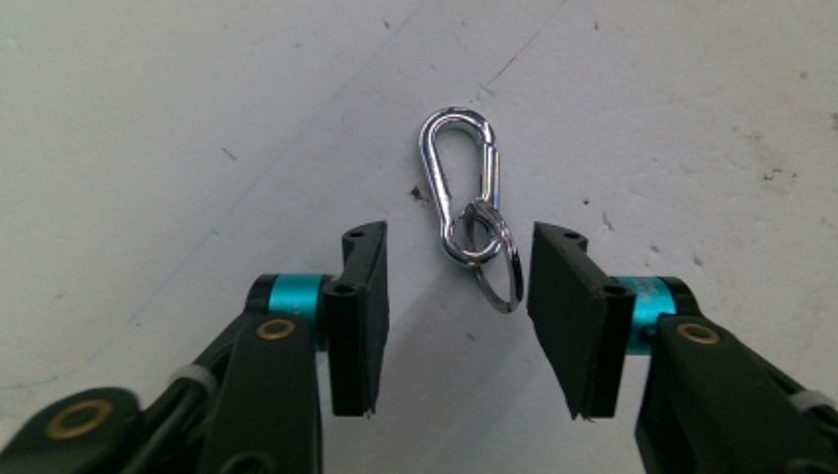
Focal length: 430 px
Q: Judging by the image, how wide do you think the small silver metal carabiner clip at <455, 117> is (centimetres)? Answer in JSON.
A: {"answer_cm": 1.8}
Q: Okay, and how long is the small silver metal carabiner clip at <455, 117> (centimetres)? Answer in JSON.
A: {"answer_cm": 6.0}
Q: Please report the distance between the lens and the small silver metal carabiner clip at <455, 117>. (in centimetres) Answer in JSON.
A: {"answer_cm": 13.1}
